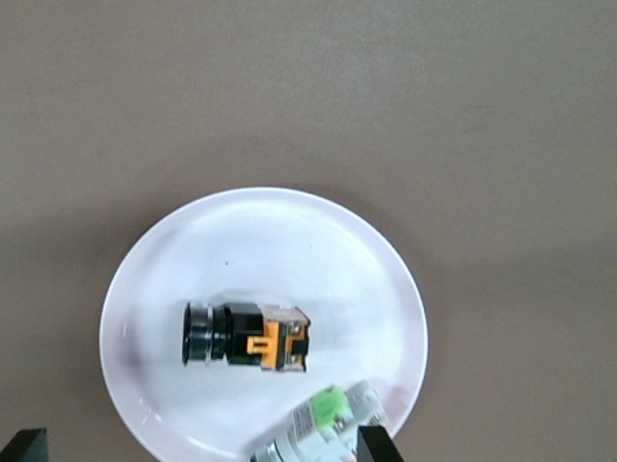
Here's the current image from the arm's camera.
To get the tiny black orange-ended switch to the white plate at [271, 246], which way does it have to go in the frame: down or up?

up

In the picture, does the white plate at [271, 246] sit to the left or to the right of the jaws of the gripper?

right

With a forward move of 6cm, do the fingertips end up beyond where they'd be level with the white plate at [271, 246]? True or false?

false

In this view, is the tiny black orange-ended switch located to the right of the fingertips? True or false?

true

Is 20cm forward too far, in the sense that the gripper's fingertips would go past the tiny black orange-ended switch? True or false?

true

